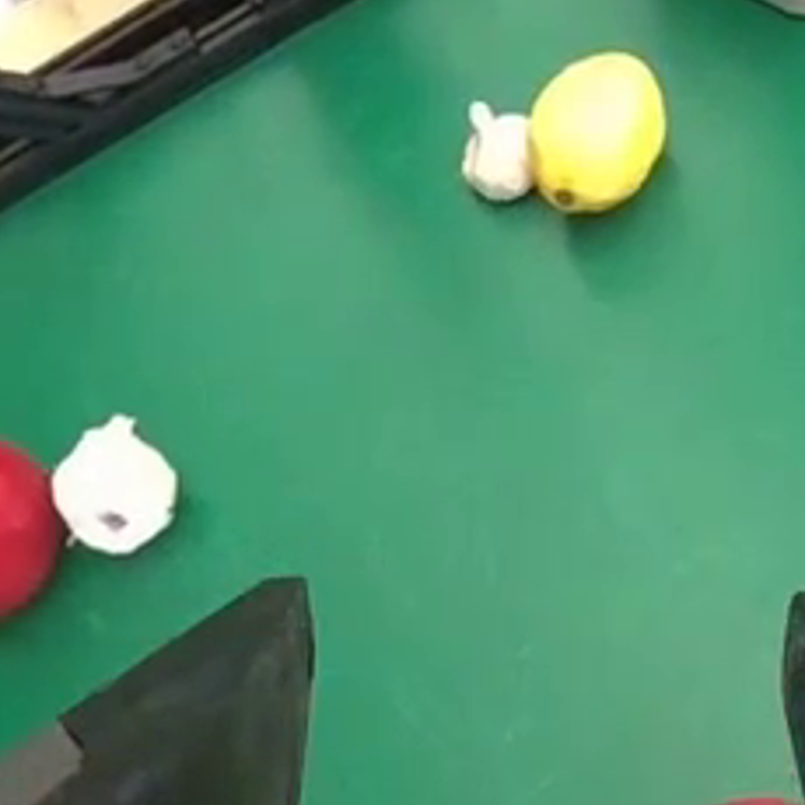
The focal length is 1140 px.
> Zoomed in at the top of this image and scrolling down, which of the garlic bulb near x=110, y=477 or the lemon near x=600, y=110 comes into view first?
The lemon.
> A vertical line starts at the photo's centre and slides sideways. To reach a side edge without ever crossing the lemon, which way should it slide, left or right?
Left.
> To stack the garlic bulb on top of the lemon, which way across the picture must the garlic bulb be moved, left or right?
Right.
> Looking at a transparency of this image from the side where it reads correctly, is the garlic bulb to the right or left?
Left.
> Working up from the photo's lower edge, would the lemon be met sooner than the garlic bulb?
No.
